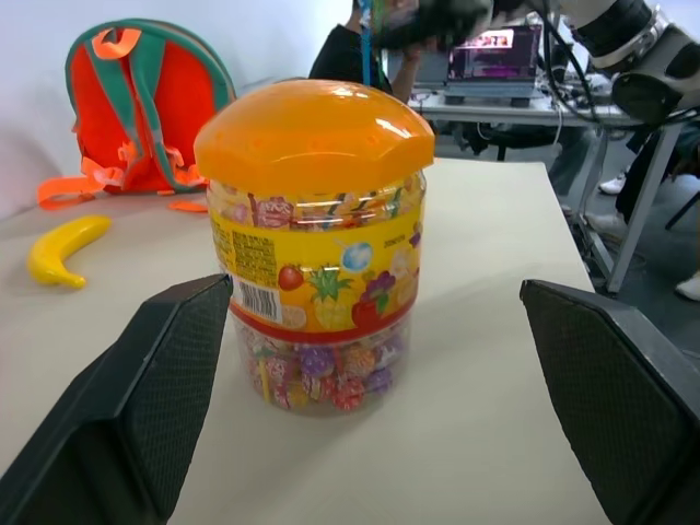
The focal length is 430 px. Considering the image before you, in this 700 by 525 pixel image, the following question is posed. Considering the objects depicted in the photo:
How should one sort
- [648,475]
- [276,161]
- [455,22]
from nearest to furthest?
1. [648,475]
2. [276,161]
3. [455,22]

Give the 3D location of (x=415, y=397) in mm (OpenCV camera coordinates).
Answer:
(44, 86, 277)

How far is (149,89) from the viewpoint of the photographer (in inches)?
21.59

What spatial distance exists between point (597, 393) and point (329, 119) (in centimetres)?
17.0

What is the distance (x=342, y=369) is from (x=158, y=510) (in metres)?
0.19

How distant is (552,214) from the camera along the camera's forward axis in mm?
539

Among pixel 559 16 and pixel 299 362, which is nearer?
pixel 299 362

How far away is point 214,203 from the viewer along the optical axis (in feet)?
0.75

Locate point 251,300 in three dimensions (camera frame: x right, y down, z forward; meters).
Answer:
(-0.052, 0.020, 0.235)

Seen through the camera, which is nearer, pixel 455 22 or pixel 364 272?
pixel 364 272

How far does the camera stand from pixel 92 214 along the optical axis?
56.9 cm

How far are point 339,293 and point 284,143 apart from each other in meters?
0.08

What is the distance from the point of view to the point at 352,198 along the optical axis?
0.21 m

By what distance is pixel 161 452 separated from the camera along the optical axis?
0.07m

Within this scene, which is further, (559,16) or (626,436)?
(559,16)

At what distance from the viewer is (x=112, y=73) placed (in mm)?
538

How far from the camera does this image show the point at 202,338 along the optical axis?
0.08 meters

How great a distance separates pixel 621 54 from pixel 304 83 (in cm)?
30.7

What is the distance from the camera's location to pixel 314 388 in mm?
255

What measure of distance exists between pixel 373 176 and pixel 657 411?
0.530 ft

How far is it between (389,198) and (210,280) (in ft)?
0.44

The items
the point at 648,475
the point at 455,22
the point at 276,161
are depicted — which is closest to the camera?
the point at 648,475

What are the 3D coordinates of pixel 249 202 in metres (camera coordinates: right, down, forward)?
(-0.047, -0.030, 0.211)
